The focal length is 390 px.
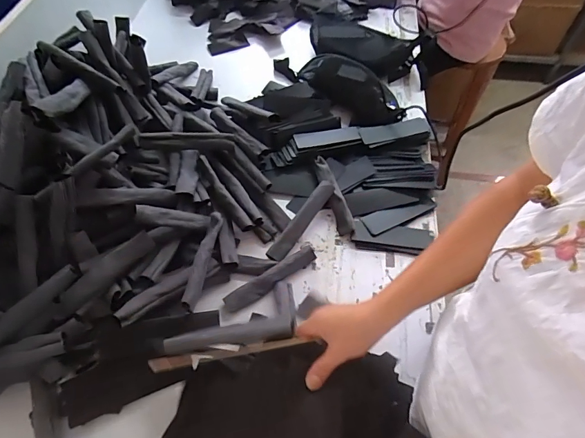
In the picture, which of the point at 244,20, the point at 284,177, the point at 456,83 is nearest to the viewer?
the point at 284,177

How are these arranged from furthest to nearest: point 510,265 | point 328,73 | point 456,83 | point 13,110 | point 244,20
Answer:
point 456,83
point 244,20
point 328,73
point 13,110
point 510,265

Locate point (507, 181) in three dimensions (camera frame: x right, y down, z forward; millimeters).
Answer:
(251, -44, 460)

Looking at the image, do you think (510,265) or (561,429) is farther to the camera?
(510,265)

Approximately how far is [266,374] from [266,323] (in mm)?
68

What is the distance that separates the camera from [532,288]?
0.253 m

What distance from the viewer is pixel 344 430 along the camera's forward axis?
444 millimetres

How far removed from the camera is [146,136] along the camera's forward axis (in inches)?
30.85

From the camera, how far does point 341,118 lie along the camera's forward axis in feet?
3.090

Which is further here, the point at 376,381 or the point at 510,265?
the point at 376,381

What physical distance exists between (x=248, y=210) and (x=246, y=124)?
0.221m

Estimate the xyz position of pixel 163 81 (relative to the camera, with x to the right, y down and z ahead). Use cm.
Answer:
(-32.2, -34.2, 96.2)

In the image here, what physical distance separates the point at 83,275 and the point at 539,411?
2.047 ft

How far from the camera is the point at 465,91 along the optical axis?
4.536 ft

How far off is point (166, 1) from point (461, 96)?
1061 millimetres

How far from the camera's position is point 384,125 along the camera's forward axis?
90.9 centimetres

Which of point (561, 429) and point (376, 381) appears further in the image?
point (376, 381)

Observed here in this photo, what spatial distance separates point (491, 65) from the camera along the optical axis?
1391 millimetres

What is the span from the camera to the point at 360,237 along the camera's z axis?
2.498 feet

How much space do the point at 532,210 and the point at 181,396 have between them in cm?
52.2

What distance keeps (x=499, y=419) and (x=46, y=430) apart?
1.985 ft

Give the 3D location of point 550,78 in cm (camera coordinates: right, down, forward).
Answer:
(134.6, -73.7, 206.4)

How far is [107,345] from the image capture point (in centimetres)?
58.3
